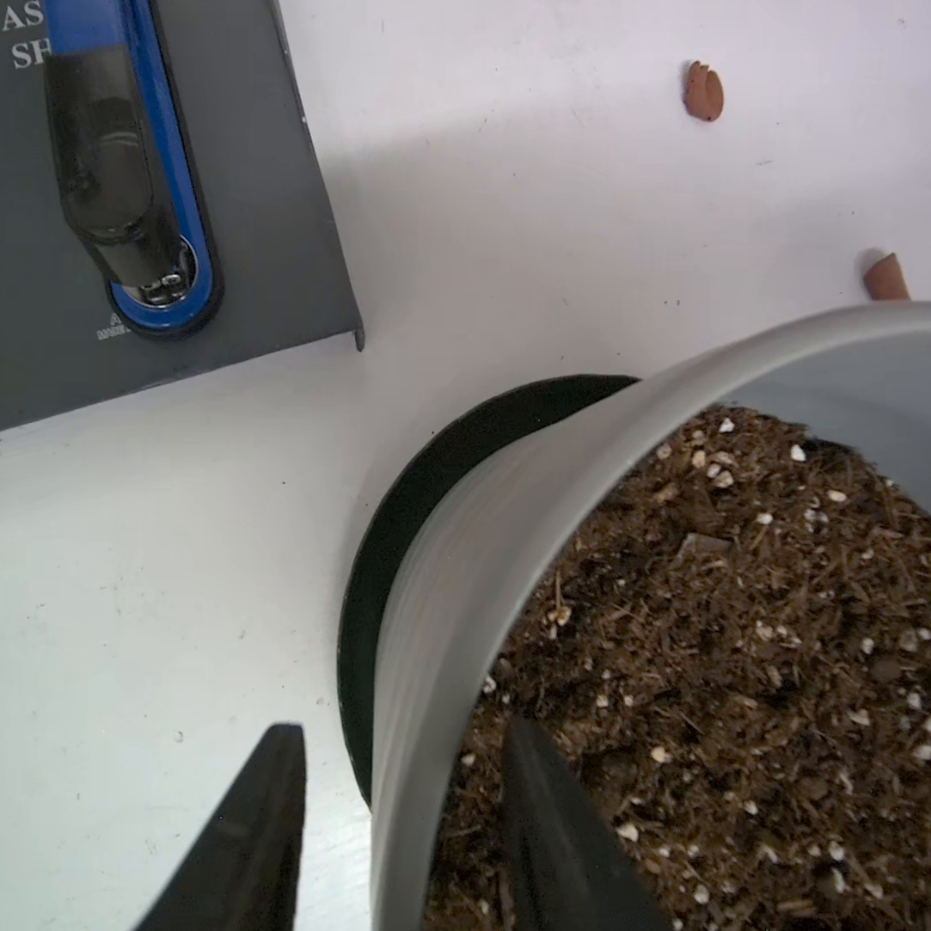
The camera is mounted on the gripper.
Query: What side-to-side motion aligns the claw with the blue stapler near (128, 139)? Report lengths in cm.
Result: left: 8.3 cm
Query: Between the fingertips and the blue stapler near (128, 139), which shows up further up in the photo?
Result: the blue stapler near (128, 139)
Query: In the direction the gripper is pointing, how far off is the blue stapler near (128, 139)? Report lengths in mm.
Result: ~126 mm
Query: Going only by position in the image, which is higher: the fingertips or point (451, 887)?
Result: the fingertips
